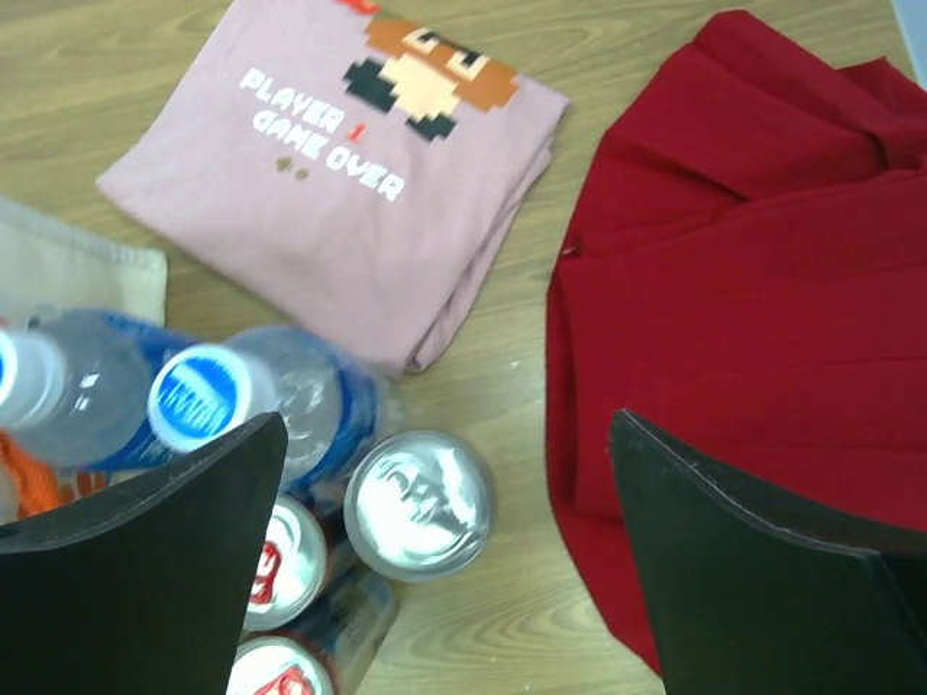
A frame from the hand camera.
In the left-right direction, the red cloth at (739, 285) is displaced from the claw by 16.6 cm to the right.
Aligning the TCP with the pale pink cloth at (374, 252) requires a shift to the left.
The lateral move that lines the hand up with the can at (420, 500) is 1.1 cm to the left.
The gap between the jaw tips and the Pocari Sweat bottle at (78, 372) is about 13.0 cm.
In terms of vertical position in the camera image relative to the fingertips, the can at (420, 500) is further down.
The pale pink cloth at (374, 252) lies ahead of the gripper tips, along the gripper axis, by 19.7 cm.
